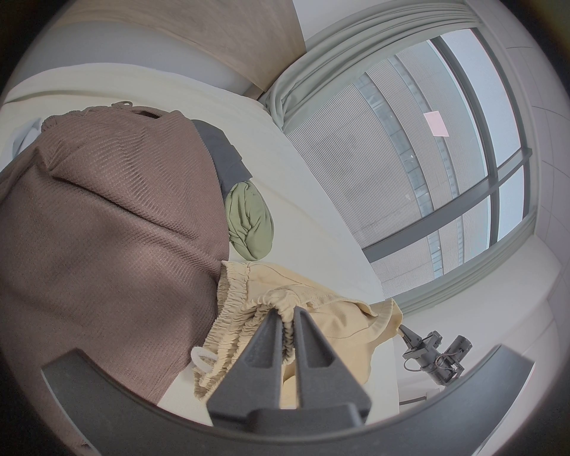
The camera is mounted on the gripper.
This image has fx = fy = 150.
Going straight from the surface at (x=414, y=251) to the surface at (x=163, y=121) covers 1824 millimeters.
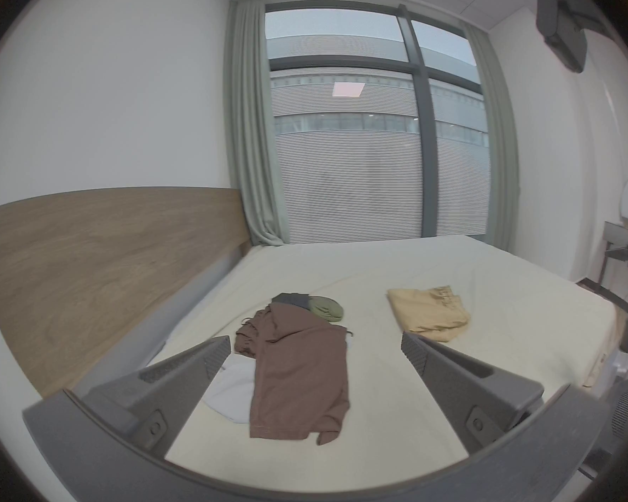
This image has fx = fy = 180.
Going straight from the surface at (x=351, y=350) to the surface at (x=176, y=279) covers 658 millimeters.
